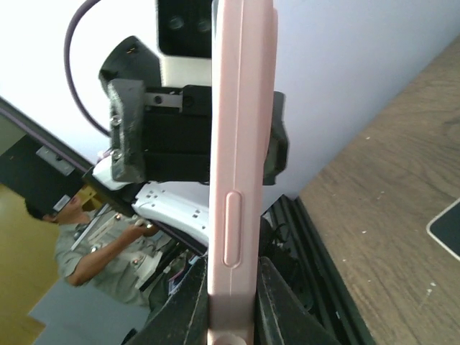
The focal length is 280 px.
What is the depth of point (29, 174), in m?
0.840
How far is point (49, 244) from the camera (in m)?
2.831
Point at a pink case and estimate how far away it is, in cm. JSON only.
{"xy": [246, 23], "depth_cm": 6.2}
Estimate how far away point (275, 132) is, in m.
0.136
